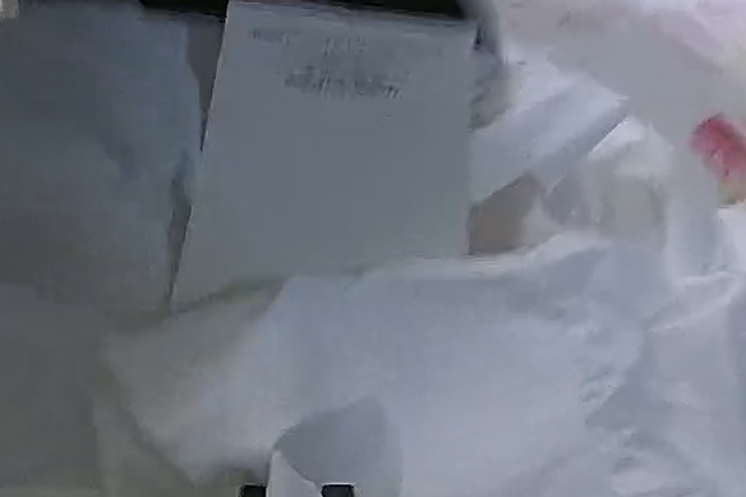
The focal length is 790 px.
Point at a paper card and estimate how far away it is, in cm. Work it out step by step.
Location: (340, 120)
Opposite edges: (202, 149), (468, 181)
Size in the image = √((468 - 202)² + (181 - 149)²) = 268 px
True size ≈ 5.7 cm
Distance = focal length × true size / size in the image = 790 × 5.7 / 268 = 16.8 cm
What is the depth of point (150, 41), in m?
0.18
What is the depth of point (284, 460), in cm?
12.8
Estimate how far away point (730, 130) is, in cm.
25.8
